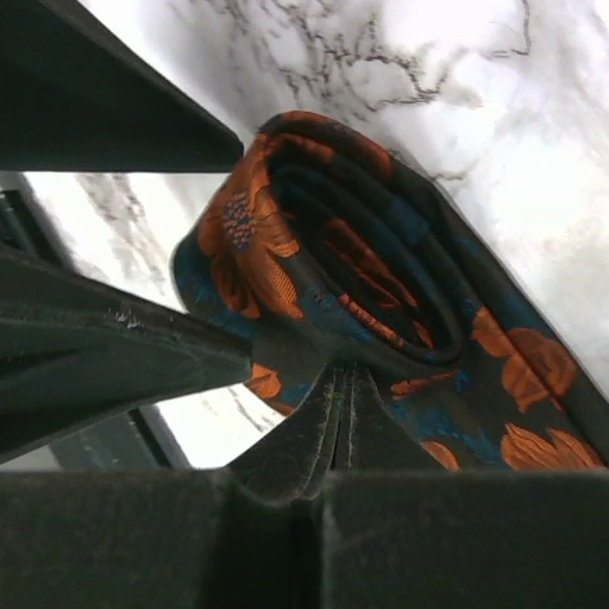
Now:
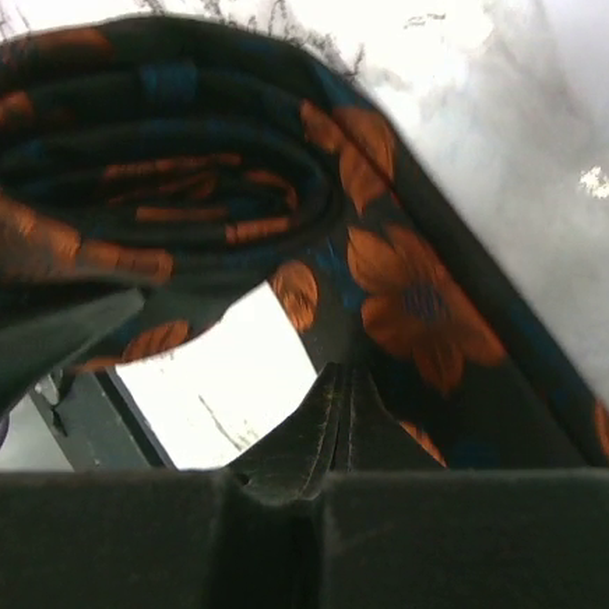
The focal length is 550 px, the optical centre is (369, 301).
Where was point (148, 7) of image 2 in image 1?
[229, 14]
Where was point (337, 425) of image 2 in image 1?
on the gripper
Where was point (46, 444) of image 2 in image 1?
hidden
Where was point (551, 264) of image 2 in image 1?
[598, 261]
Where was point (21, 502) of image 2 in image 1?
on the gripper
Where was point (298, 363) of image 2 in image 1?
hidden
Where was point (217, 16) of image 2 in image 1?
[302, 29]
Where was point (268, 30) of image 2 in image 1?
[355, 47]
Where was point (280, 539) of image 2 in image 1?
on the gripper
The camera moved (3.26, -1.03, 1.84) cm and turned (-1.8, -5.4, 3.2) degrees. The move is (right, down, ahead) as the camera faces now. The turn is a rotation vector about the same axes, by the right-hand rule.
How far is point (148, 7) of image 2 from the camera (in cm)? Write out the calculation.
In image 1: (229, 14)
Lens distortion: small
Without the rotation = (229, 14) rotated by (1.8, 5.4, -3.2) degrees = (265, 5)
Parallax in x = 265 - 148 = 117 px
Pixels from centre = 265 - 369 = -104 px
Depth = (focal length * move right - pixels from centre * move ahead) / parallax = (550 * 3.26 - (-104) * 1.84) / 117 = (1793 - (-191.36)) / 117 = 1984.36 / 117 = 17.0 cm
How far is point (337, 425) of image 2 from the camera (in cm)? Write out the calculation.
In image 1: it moves with the camera, so can't triangulate
Depth by eye ~ 9.9 cm
